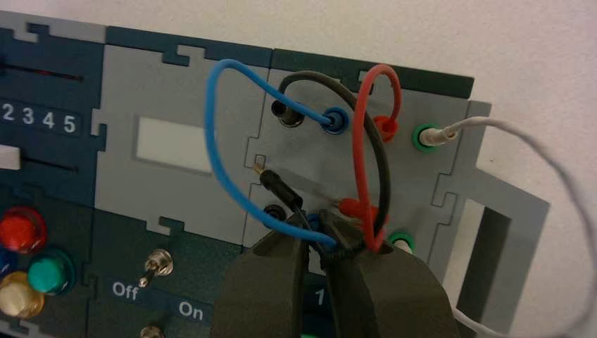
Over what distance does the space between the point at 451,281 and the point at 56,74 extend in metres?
0.309

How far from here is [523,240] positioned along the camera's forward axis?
0.470ft

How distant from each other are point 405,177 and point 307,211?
2.11 inches

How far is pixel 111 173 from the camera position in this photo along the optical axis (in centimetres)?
18.1

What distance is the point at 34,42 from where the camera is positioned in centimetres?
17.8

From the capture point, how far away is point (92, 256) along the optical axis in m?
0.191

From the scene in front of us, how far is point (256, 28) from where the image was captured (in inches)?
9.43

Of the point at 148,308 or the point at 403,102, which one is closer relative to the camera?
the point at 403,102

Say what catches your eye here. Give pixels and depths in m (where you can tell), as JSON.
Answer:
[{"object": "loose black plug", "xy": [278, 184], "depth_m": 0.151}, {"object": "red wire", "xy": [358, 142]}, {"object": "white wire", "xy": [521, 134]}, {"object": "dark wire", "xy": [351, 95]}, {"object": "blue wire", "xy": [212, 134]}, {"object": "blue plug", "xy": [336, 121]}]

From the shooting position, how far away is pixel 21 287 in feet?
0.651

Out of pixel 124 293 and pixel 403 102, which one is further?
pixel 124 293

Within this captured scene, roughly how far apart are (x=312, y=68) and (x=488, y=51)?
146 millimetres

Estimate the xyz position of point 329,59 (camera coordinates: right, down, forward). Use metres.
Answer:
(0.016, -0.054, 0.150)

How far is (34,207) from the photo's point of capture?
0.194 meters

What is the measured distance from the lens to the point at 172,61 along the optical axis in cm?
16.5

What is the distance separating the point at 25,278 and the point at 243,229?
0.527 feet

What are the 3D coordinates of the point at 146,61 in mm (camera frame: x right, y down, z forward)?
(-85, -60, 168)
